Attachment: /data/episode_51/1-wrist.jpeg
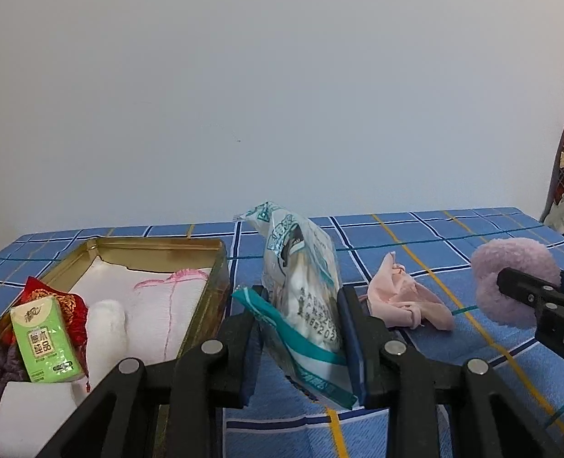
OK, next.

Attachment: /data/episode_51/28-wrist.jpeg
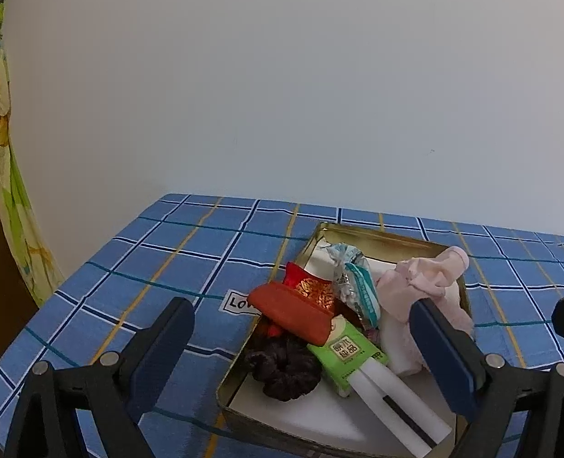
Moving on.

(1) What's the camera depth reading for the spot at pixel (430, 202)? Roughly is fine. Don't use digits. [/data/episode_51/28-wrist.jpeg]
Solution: Twenty-one inches.
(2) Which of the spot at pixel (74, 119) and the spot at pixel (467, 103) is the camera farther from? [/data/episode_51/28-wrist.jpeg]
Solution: The spot at pixel (74, 119).
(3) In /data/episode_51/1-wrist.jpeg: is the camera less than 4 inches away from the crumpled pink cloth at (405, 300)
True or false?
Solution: False.
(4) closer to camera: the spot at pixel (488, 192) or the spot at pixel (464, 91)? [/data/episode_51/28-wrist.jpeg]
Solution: The spot at pixel (464, 91).
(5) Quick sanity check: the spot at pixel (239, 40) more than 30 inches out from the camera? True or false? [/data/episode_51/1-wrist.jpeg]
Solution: False.
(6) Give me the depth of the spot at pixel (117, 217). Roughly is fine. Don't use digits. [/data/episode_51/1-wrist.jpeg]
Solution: Eighteen inches.
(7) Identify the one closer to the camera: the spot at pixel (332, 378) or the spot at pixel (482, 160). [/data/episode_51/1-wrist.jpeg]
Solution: The spot at pixel (332, 378).
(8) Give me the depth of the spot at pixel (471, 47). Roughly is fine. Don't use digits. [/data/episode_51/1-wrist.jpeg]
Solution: Fourteen inches.
